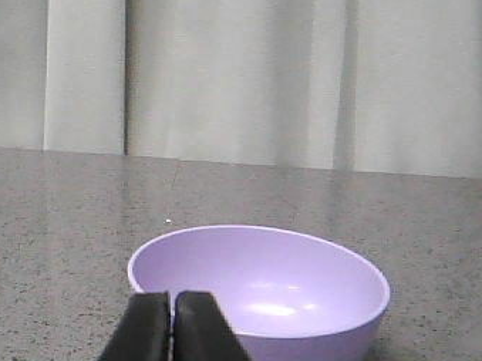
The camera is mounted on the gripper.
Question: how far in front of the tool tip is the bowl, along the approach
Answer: 10.1 inches

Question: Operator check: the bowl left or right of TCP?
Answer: right

